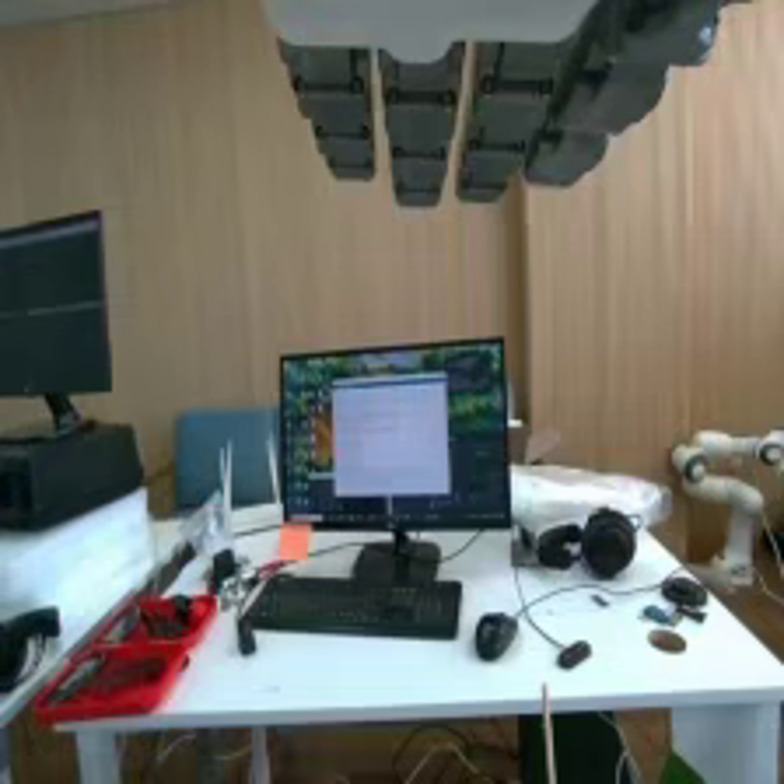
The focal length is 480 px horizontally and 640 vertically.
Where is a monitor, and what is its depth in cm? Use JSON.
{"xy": [393, 439], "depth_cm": 112.9}
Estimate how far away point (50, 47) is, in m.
2.764
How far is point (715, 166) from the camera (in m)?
2.538
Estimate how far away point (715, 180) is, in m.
2.542
